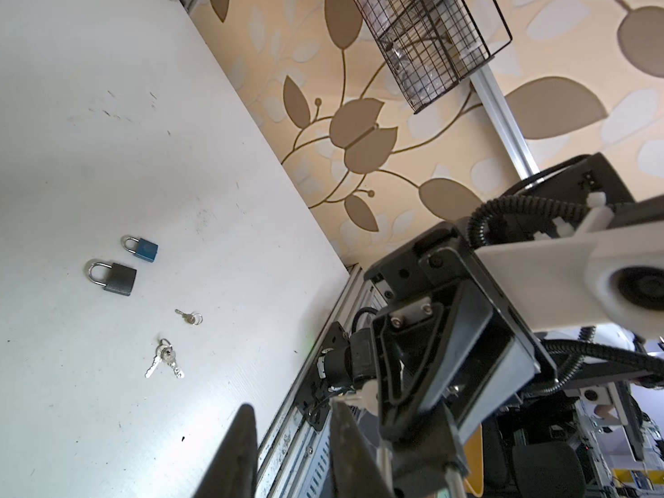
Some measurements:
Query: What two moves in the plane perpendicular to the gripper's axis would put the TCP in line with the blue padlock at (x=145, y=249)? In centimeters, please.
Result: left 19.6 and down 9.2
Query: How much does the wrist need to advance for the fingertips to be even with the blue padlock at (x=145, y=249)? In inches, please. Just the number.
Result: 11.7
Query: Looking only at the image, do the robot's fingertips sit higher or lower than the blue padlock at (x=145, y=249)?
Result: lower
